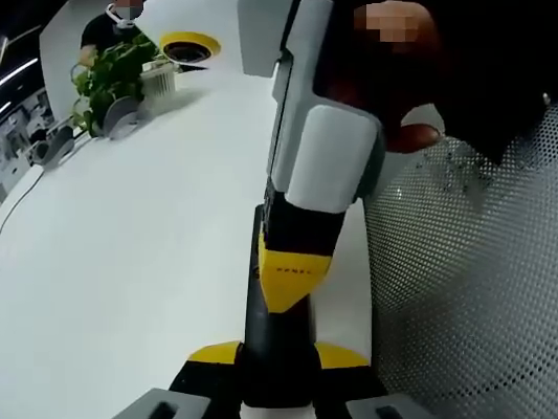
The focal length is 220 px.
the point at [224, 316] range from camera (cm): 12.9
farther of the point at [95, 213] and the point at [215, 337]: point at [95, 213]
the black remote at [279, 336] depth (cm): 9.9
